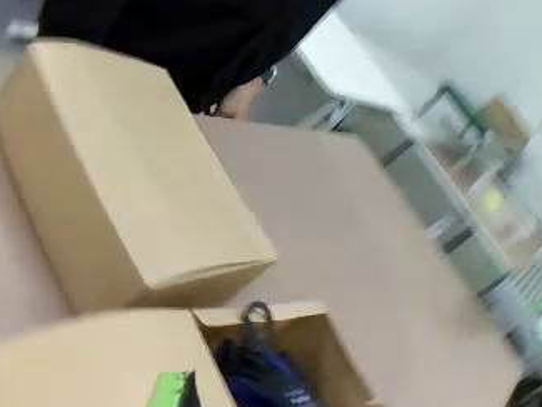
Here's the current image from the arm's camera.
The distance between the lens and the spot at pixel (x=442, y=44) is 3301mm.
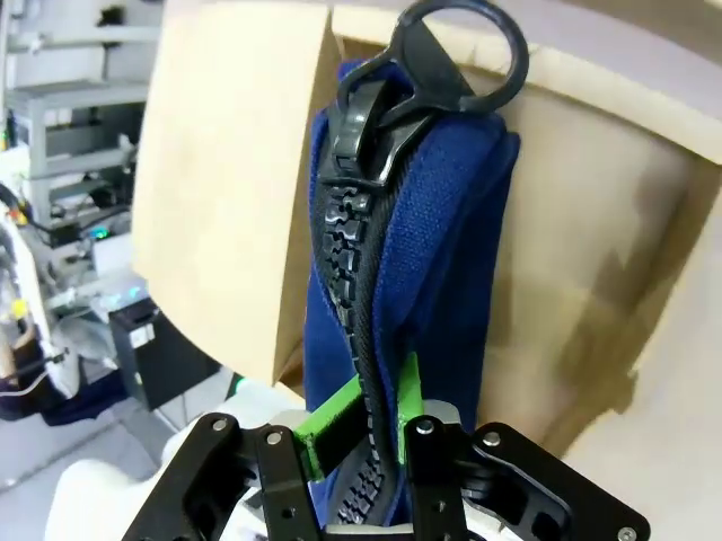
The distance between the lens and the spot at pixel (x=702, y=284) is 176mm.
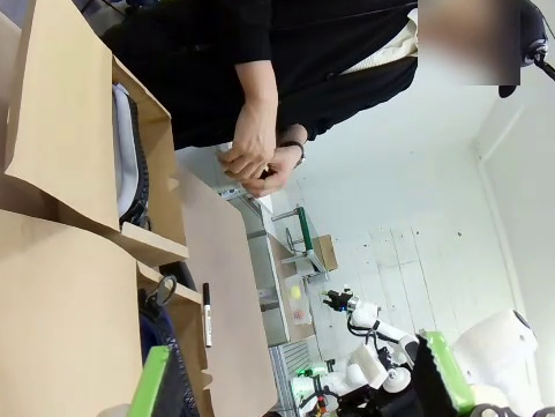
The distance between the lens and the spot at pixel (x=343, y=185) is 3531mm.
